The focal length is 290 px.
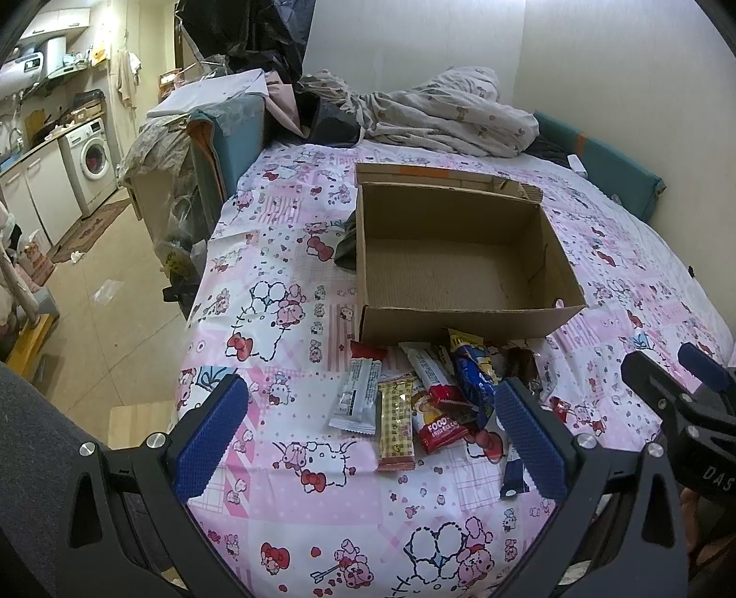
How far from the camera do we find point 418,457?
0.808 feet

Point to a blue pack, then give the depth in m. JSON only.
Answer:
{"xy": [472, 374], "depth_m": 0.257}

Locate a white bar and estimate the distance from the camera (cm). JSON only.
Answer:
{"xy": [357, 393], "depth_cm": 28.9}

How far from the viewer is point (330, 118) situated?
0.865m

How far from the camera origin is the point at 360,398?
283mm

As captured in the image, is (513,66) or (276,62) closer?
(276,62)

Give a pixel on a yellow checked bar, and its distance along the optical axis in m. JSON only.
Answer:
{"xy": [395, 422], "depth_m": 0.256}

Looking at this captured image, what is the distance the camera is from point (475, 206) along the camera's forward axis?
1.263ft

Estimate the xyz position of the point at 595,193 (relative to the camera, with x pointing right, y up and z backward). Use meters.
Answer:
(0.911, 0.418, -0.847)

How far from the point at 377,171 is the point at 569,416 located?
0.505m

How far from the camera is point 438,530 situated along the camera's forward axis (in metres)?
0.189

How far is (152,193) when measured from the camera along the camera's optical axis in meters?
0.655

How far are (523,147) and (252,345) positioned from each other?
131.0 centimetres

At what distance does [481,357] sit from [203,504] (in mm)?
325

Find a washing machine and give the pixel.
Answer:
[92, 162]

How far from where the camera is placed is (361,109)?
109.1cm

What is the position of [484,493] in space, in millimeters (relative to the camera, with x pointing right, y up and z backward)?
(109, -184, -214)

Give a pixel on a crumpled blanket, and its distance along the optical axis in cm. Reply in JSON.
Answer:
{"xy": [444, 110], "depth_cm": 92.9}

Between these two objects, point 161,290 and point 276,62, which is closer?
point 276,62

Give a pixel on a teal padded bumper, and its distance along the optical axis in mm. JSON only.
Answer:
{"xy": [600, 162], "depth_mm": 883}

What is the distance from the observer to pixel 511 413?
0.091m

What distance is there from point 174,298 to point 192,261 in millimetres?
115

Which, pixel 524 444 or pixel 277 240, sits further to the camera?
pixel 277 240
